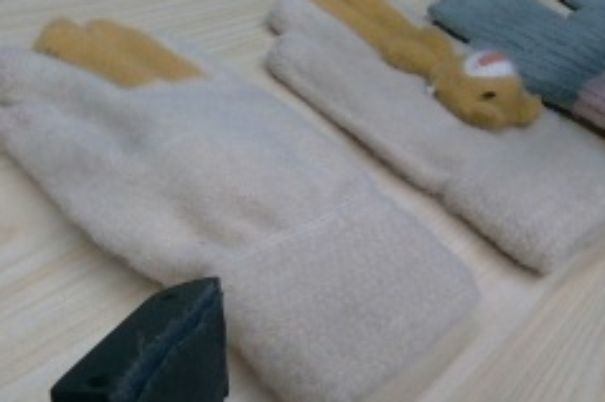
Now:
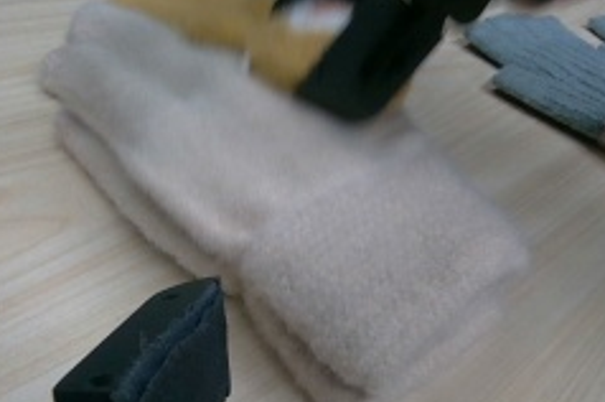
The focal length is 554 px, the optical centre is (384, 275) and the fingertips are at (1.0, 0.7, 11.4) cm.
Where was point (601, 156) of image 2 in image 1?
[574, 126]
